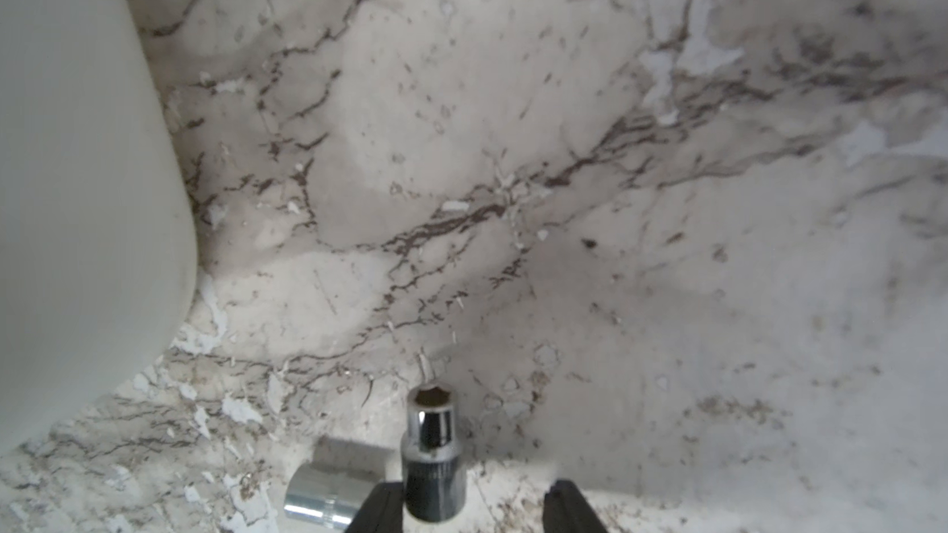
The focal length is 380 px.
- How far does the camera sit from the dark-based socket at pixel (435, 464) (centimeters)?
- Estimated at 9.5 centimeters.
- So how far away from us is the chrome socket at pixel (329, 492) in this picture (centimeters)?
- It's 10.4 centimeters away.
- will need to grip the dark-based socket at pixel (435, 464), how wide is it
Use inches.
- My estimate is 0.6 inches.
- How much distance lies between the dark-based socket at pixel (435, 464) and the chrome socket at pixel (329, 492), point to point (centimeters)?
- Straight line: 3.3 centimeters.
